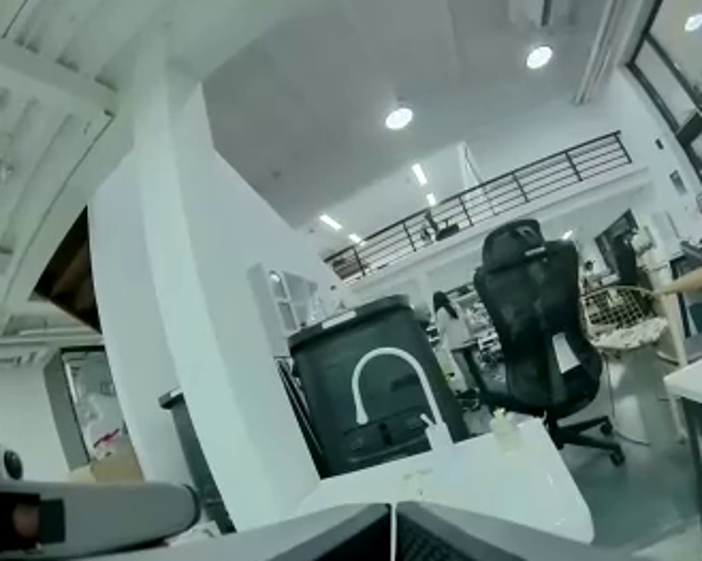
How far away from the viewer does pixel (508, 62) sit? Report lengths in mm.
5126 millimeters.
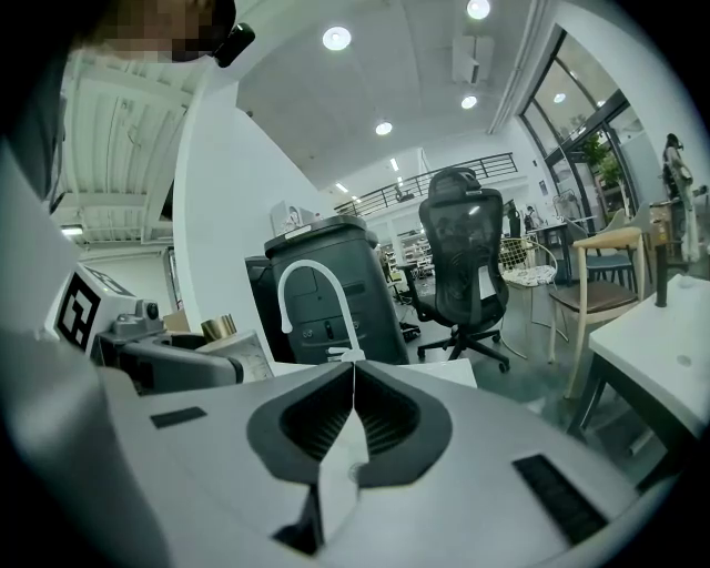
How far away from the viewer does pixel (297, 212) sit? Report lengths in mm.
2148 millimeters.
